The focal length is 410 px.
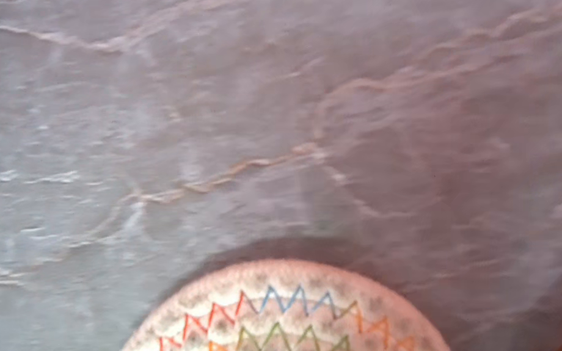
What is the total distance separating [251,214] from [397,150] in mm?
42

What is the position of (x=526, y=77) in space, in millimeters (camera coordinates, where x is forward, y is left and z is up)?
(100, -61, 22)

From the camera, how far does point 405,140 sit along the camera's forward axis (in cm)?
10.5

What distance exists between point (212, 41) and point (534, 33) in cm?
8.5

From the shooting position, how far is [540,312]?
0.089 metres

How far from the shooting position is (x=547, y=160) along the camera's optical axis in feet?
0.312

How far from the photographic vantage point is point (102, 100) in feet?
0.423

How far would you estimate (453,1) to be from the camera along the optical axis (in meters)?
0.107

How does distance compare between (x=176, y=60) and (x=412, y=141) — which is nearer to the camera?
(x=412, y=141)

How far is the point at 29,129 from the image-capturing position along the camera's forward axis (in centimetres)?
13.4

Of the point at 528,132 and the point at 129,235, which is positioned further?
the point at 129,235

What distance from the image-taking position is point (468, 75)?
10.3 centimetres

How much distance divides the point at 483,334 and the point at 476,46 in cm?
6.7

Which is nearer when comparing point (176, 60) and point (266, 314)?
point (266, 314)

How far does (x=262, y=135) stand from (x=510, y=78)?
64 mm

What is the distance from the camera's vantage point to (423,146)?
103mm

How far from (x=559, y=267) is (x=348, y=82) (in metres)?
0.067

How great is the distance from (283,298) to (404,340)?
3.0 cm

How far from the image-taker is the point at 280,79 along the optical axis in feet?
0.380

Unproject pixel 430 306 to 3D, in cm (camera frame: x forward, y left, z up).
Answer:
(9.6, -3.7, -3.0)

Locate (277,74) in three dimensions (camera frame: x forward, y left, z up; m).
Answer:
(0.116, 0.000, 0.026)
